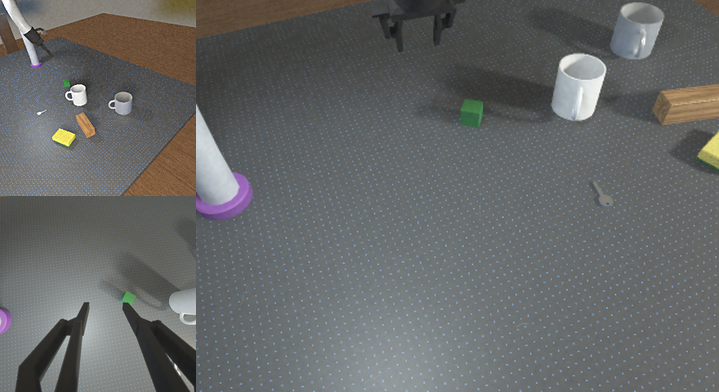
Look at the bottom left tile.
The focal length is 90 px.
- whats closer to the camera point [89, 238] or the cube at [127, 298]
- The cube at [127, 298]
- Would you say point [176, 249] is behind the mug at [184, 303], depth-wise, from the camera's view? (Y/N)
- Y
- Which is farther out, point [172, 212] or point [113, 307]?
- Point [172, 212]
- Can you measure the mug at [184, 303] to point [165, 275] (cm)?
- 12.7 centimeters
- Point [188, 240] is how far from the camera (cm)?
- 37.8 centimeters
